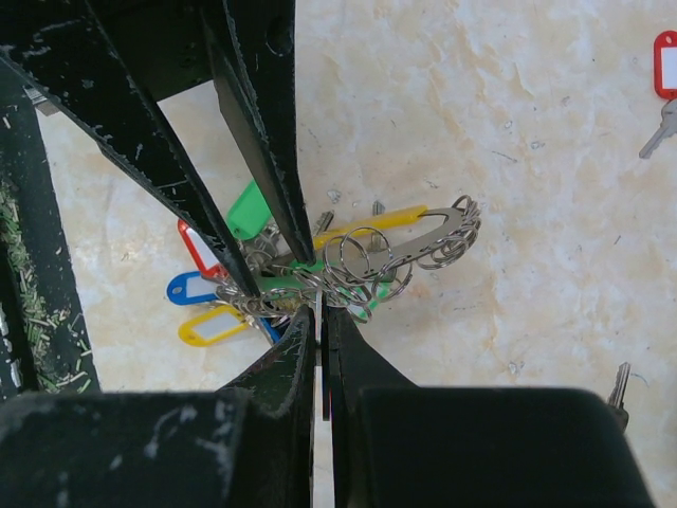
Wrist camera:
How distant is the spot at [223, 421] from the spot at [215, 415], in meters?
0.001 m
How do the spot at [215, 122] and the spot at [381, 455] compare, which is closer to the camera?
the spot at [381, 455]
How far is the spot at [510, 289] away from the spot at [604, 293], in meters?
0.073 m
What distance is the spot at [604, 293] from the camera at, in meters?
0.294 m
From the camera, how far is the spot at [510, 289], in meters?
0.284 m
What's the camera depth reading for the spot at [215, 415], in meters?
0.033 m
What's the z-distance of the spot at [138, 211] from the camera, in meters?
0.250 m
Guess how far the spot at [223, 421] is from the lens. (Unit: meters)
0.032 m
